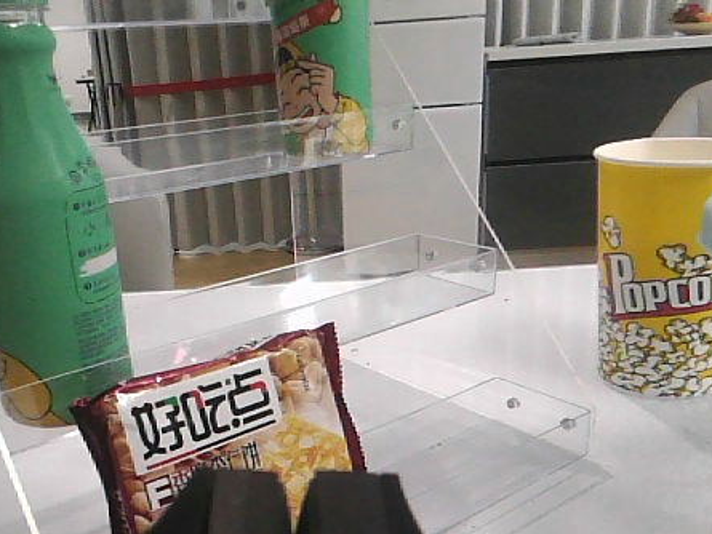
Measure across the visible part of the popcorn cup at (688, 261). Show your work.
Actual span: about 19.5 cm
Edges: (688, 138), (688, 395)
Apparent span = 395 - 138 = 257 px
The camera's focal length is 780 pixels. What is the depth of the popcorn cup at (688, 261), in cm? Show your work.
Distance = focal length * actual span / apparent span = 780 * 19.5 / 257 = 59.2 cm
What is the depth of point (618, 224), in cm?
55.8
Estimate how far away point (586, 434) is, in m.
0.534
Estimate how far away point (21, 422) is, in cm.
37.8
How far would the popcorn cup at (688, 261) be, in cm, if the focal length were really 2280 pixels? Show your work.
Distance = focal length * actual span / apparent span = 2280 * 19.5 / 257 = 173.0 cm
